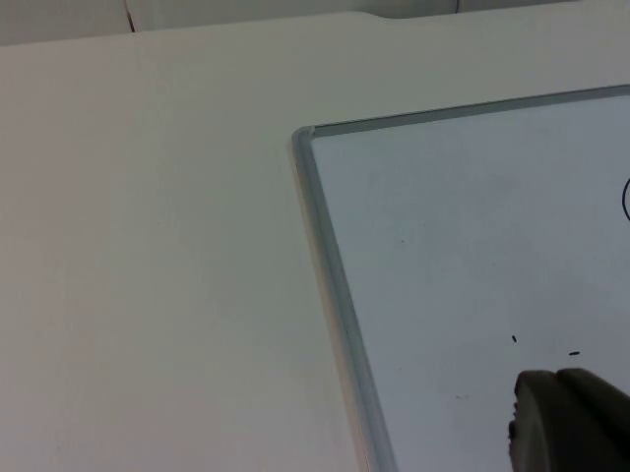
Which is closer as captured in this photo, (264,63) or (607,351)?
(607,351)

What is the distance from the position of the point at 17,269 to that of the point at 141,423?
6.73 inches

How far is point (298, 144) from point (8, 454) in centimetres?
34.3

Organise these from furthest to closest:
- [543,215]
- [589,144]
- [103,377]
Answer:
1. [589,144]
2. [543,215]
3. [103,377]

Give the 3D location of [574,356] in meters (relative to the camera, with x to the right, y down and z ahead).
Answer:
(0.177, 0.076, 0.422)

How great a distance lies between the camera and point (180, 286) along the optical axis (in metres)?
0.461

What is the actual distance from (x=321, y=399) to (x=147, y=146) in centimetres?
30.1

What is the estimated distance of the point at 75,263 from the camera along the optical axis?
1.555 ft

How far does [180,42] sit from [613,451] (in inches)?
26.57

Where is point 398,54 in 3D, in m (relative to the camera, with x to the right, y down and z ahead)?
(0.088, -0.213, 0.671)

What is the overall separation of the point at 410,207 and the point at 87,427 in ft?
0.981

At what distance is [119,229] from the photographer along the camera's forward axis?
0.497 m

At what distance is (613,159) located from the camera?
55.5 centimetres

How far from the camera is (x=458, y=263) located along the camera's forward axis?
476 mm

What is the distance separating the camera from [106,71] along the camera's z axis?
0.640 meters

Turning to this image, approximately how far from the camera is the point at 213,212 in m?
0.511

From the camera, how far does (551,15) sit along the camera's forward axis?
72.6cm

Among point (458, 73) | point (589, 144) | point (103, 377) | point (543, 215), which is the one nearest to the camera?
point (103, 377)

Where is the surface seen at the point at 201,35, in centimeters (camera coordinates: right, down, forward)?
(-13.3, -23.9, 68.9)

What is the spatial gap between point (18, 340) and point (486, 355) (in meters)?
0.329

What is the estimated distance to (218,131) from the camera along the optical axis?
58.0 cm

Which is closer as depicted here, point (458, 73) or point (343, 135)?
point (343, 135)

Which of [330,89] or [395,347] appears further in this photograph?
[330,89]
